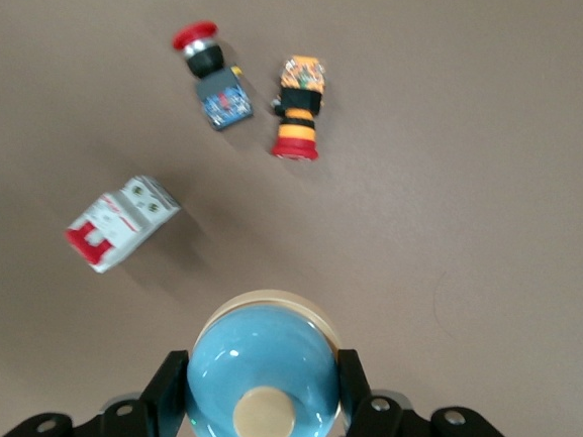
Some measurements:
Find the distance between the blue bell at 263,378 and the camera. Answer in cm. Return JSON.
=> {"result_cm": 12.5}
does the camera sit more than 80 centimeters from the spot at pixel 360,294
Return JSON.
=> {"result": false}
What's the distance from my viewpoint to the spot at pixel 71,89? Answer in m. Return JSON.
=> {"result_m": 0.327}
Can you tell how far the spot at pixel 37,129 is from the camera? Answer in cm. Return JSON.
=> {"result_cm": 33.1}
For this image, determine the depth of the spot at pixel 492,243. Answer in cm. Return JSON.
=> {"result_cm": 34.5}
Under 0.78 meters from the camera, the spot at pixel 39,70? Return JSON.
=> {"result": true}
